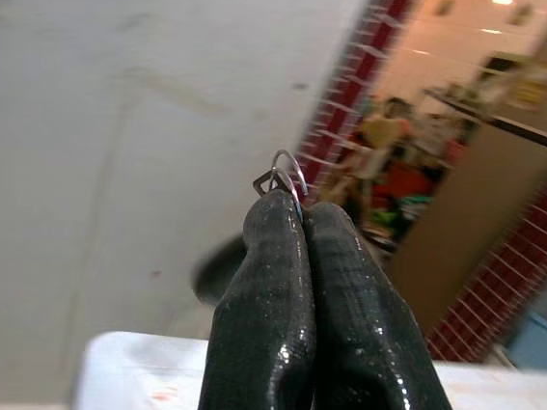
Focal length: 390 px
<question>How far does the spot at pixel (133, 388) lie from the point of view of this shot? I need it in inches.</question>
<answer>I'd say 9.4 inches.</answer>
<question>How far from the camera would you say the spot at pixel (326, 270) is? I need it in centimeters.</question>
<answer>I'd say 6.8 centimeters.</answer>
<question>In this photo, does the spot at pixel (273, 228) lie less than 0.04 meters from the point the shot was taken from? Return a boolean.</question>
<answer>false</answer>
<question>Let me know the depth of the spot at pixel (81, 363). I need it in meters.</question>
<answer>Close to 0.239 meters.</answer>
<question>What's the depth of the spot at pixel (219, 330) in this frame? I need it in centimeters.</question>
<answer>Close to 6.0 centimeters.</answer>
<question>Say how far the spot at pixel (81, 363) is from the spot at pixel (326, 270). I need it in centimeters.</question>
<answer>Looks like 23.1 centimeters.</answer>
